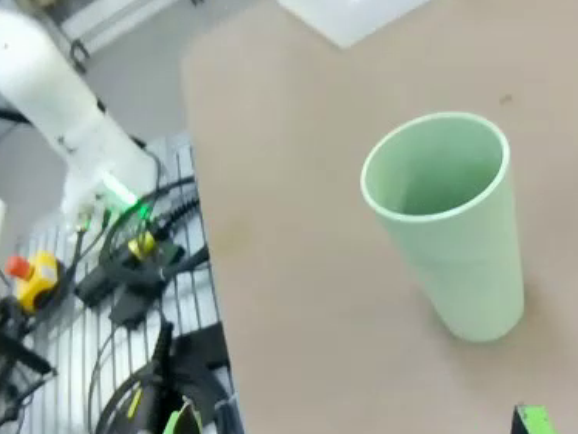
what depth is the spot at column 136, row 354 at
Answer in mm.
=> 752 millimeters
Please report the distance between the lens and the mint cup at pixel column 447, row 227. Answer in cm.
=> 28.6 centimeters
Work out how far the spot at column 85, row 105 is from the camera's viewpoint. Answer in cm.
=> 85.8 centimeters
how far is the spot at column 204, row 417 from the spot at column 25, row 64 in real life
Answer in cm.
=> 53.5 centimeters
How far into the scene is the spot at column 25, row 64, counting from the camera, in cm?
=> 71.9 centimeters
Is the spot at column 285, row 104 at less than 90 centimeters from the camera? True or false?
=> True
